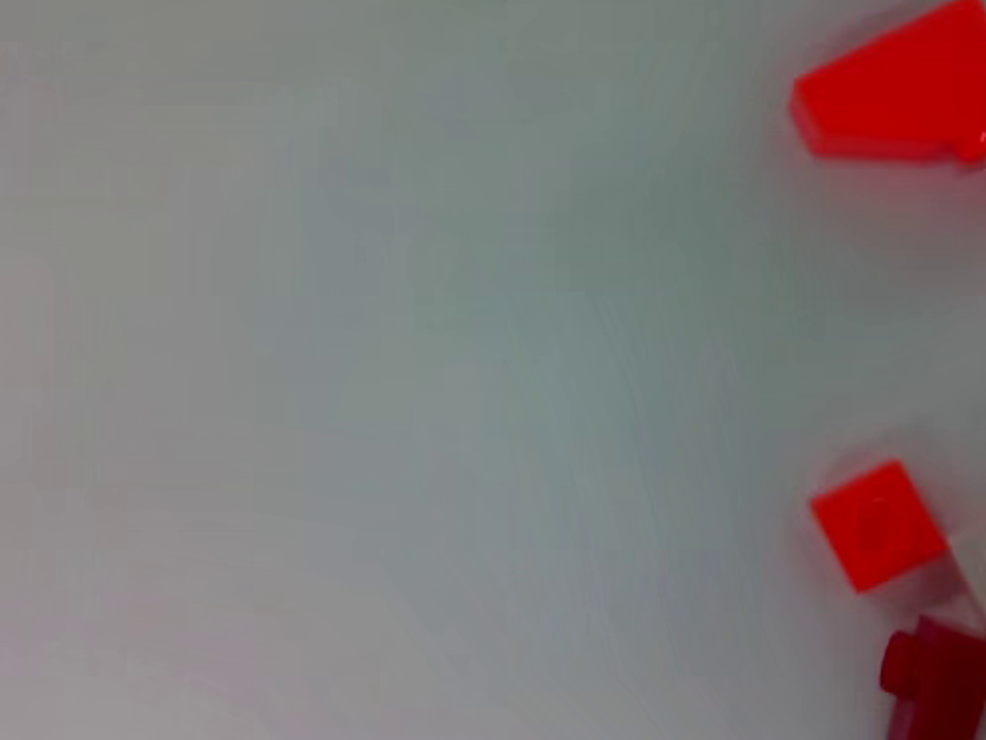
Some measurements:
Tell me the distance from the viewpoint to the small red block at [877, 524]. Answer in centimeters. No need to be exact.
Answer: I'd estimate 19 cm.
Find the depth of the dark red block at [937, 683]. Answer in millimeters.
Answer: 178 mm or so.
